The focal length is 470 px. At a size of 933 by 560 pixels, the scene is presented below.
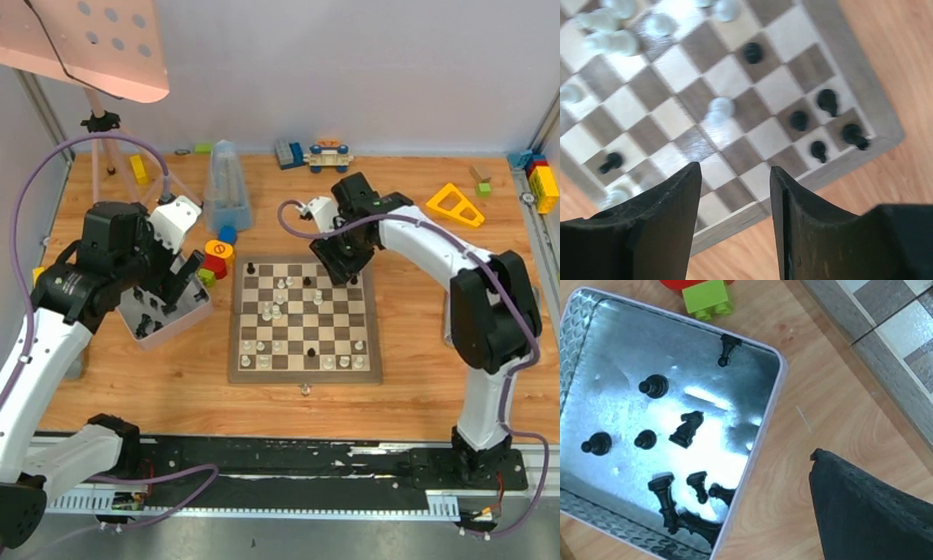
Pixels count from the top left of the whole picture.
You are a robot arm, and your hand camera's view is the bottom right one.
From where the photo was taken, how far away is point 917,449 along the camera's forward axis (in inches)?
14.16

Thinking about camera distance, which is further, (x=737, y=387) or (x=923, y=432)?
(x=737, y=387)

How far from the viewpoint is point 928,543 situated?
8.7 cm

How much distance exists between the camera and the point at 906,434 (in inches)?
14.17

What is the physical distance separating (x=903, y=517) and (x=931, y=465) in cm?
27.9

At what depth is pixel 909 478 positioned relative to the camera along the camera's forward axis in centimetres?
36.2

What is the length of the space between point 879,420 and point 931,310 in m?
0.084

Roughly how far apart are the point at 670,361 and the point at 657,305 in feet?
0.161

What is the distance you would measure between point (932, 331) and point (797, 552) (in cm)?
18.9

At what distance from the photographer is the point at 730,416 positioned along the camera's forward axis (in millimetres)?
374

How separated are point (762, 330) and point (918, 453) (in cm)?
14.6

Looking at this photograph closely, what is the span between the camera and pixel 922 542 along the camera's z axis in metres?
0.088

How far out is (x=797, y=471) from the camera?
0.372 meters

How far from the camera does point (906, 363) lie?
0.333 m

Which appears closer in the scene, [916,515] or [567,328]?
[916,515]

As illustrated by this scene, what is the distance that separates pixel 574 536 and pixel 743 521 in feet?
0.497

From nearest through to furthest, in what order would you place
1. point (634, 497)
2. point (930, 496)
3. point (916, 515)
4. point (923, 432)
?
point (916, 515) < point (923, 432) < point (930, 496) < point (634, 497)

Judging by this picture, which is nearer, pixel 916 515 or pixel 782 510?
pixel 916 515

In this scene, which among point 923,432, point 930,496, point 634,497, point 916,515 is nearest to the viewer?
point 916,515

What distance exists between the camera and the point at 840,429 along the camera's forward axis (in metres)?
0.366

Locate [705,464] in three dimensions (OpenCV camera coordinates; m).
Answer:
(-0.034, 0.036, 0.379)

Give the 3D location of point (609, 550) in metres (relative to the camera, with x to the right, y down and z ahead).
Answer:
(-0.119, 0.113, 0.396)

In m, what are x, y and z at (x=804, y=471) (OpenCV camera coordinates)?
(0.043, 0.040, 0.371)
